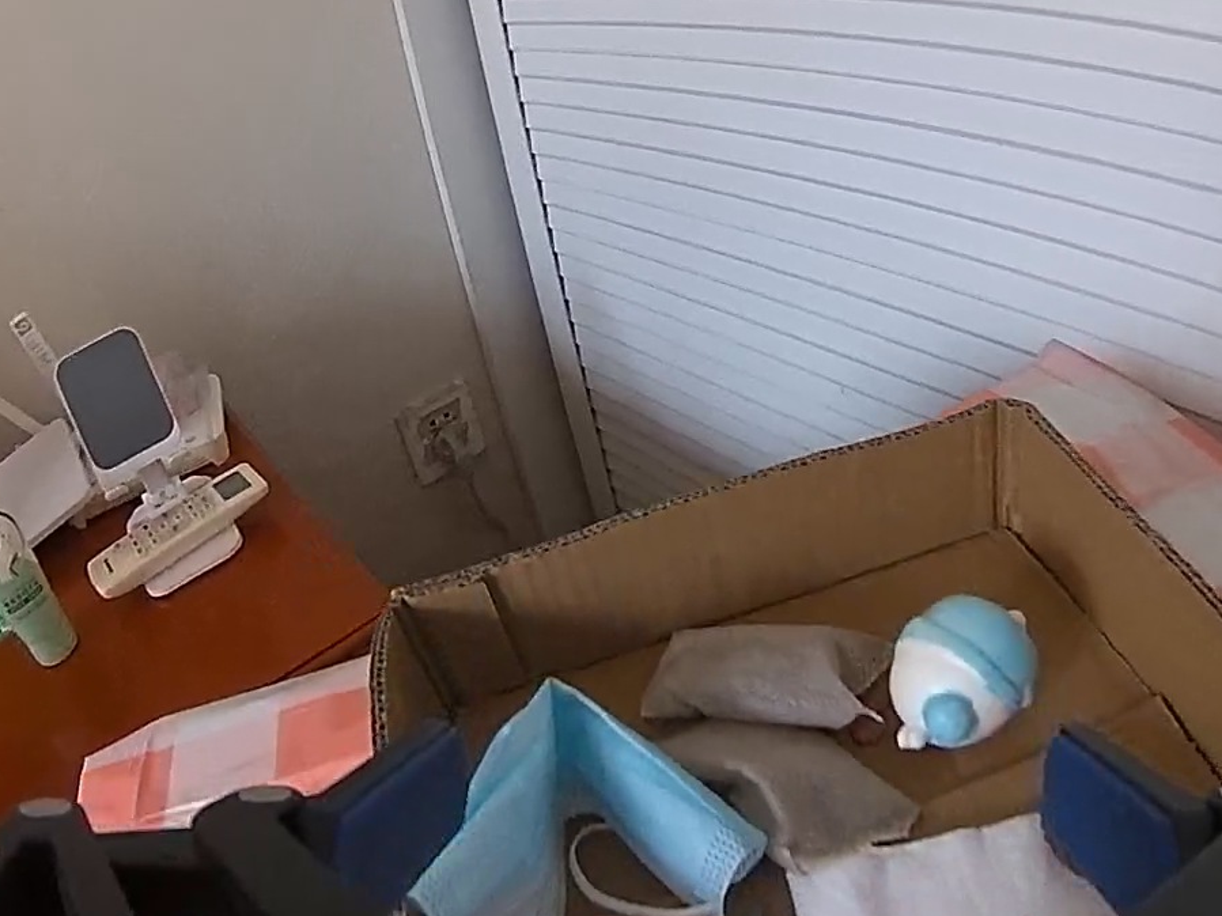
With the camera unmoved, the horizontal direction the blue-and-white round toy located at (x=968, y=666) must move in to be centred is left.
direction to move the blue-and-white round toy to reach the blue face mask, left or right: left
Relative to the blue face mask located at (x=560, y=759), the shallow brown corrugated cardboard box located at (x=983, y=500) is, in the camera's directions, 154 mm right, 80 mm up and 108 mm forward.
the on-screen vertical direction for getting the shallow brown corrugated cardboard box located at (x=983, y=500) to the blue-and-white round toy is down
